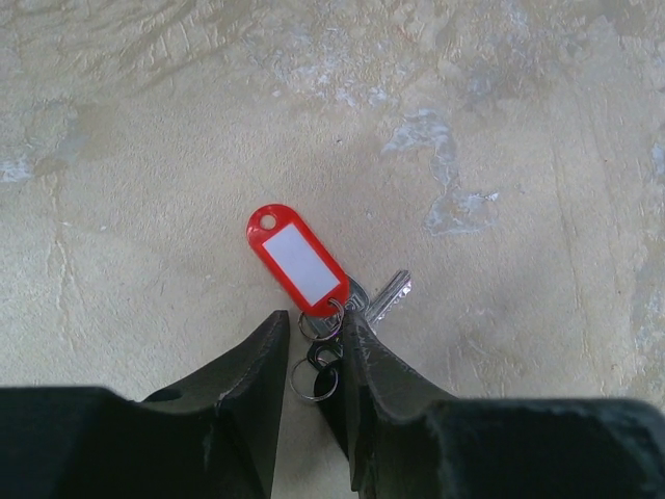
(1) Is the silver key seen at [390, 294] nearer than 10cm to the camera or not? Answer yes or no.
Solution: No
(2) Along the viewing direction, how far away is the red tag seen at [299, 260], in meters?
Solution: 0.154
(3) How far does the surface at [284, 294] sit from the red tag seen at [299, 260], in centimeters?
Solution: 1.4
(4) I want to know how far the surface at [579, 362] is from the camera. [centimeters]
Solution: 17.7
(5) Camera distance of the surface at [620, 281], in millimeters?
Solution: 186
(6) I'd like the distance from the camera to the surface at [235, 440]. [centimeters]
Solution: 6.5
